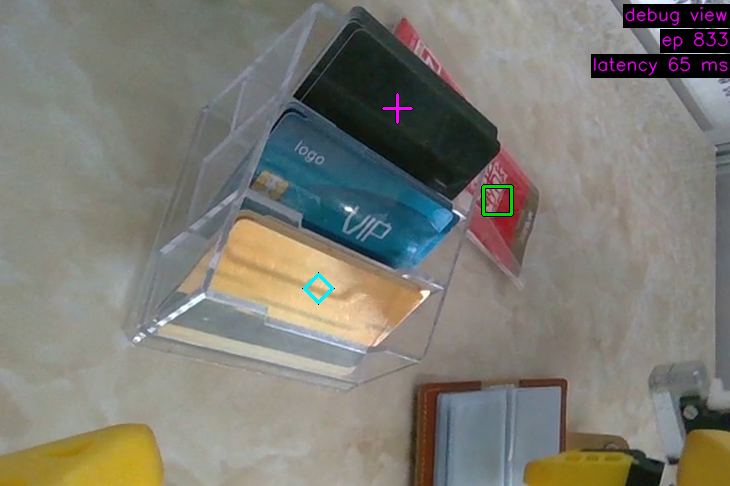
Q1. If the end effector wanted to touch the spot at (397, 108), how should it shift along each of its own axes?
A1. Left by 0.3 inches; up by 1.5 inches; forward by 5.1 inches.

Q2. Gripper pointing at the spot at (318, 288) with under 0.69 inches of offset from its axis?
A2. No.

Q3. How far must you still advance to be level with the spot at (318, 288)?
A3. Around 3.9 inches.

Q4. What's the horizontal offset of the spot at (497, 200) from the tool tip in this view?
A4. Right by 2.0 inches.

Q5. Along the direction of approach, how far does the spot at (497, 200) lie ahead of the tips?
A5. Around 9.9 inches.

